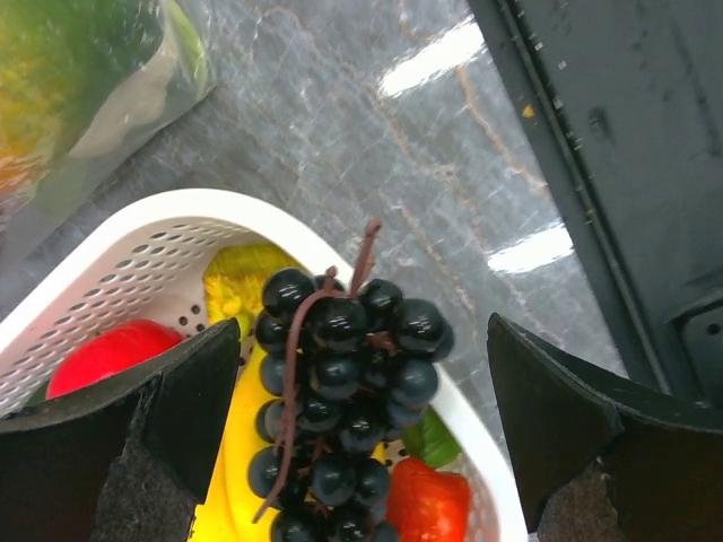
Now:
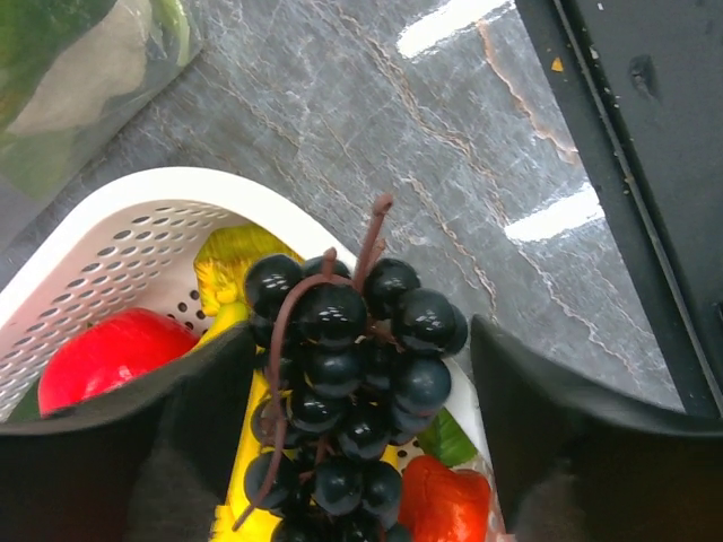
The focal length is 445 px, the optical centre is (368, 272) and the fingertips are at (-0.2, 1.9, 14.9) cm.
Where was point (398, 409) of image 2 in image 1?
[393, 404]
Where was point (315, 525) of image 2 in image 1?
[311, 517]
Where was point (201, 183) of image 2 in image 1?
[221, 202]
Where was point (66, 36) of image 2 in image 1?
[120, 76]
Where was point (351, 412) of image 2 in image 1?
[349, 412]
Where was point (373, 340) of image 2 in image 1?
[369, 346]
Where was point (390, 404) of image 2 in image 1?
[386, 402]
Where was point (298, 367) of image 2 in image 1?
[306, 371]
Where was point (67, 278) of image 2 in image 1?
[85, 288]
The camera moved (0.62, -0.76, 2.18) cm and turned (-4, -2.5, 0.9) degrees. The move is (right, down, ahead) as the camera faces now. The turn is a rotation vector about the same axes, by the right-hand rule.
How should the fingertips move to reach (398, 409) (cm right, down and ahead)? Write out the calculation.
In image 1: (393, 404)
Lens distortion: small
With the camera's turn undone = (393, 404) rotated by (4, 2.5, -0.9) degrees = (414, 371)
Disparity in y = 371 − 409 = -38 px
Pixels from centre = 371 − 272 = 99 px
Depth = (focal length × move down − pixels from centre × move ahead) / disparity = (445 × (-0.76) − 99 × 2.18) / (-38) = (-338.2 − 215.82) / (-38) = -554.02 / (-38) = 14.6 cm
Right of the camera = (x − centre x) × depth / focal length = (398 − 368) × 14.6 / 445 = 1.0 cm
Down from the camera = (y − centre y) × depth / focal length = (409 − 272) × 14.6 / 445 = 4.5 cm
From the fingertips = (right, down, depth) − fingertips = (1.0, 4.5, 14.6) − (-0.2, 1.9, 14.9) = (1.2, 2.6, -0.3) cm
If I closed now, would that point be between the fingertips? maybe
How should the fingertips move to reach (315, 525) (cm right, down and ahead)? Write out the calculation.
In image 1: (311, 517)
Lens distortion: small
With the camera's turn undone = (311, 517) rotated by (4, 2.5, -0.9) degrees = (336, 478)
Disparity in y = 478 − 525 = -47 px
Pixels from centre = 478 − 272 = 206 px
Depth = (focal length × move down − pixels from centre × move ahead) / disparity = (445 × (-0.76) − 206 × 2.18) / (-47) = (-338.2 − 449.08) / (-47) = -787.28 / (-47) = 16.8 cm
Right of the camera = (x − centre x) × depth / focal length = (315 − 368) × 16.8 / 445 = -2.0 cm
Down from the camera = (y − centre y) × depth / focal length = (525 − 272) × 16.8 / 445 = 9.6 cm
From the fingertips = (right, down, depth) − fingertips = (-2.0, 9.6, 16.8) − (-0.2, 1.9, 14.9) = (-1.8, 7.7, 1.9) cm
If I closed now, would that point be between the fingertips? no
